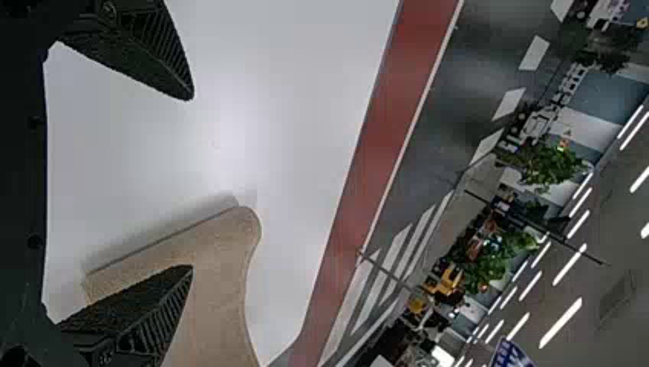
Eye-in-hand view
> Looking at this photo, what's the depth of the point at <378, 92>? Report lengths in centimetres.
224.2 cm
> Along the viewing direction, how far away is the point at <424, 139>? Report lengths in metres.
3.541 m
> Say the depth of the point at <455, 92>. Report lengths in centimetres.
357.8 cm
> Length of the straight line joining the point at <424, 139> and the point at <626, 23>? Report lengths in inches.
484.3 in
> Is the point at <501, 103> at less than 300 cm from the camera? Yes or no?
No
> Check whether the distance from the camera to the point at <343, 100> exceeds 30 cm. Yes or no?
Yes
